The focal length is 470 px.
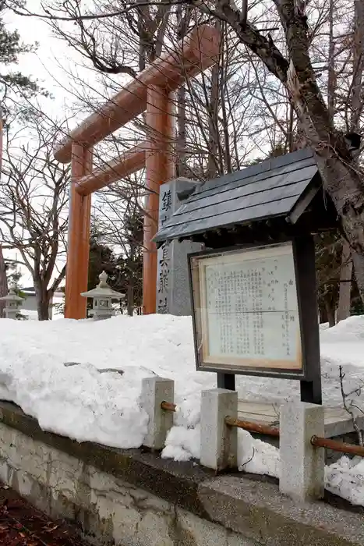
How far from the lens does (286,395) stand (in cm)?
482

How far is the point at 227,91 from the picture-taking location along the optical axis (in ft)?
22.4

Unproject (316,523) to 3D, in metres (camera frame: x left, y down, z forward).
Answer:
(-0.59, 1.11, 2.08)

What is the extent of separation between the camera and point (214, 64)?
651 cm

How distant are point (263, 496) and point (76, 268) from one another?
1170 centimetres

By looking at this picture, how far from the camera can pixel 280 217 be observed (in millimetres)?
2939

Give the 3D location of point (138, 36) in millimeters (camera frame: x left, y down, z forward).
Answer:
(636, -3448, 6848)

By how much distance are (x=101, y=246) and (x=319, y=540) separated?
21.3 meters

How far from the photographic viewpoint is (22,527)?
3.71 metres

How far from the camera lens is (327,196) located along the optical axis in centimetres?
306

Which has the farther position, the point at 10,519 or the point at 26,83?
the point at 26,83

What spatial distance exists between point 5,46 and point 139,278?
35.4 ft

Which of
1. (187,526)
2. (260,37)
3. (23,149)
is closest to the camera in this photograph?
(187,526)

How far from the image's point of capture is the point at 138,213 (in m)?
14.6

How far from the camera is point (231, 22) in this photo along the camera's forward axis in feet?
10.6

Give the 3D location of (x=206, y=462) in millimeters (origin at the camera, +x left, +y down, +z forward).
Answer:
(-147, 1117, 2777)

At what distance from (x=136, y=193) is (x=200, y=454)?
7836 millimetres

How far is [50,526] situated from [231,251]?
101 inches

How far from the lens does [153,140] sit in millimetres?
7816

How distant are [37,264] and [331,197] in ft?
50.7

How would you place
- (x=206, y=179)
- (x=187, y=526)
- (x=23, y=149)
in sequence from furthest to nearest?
(x=23, y=149), (x=206, y=179), (x=187, y=526)

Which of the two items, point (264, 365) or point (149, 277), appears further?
point (149, 277)

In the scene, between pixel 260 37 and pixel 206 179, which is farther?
pixel 206 179
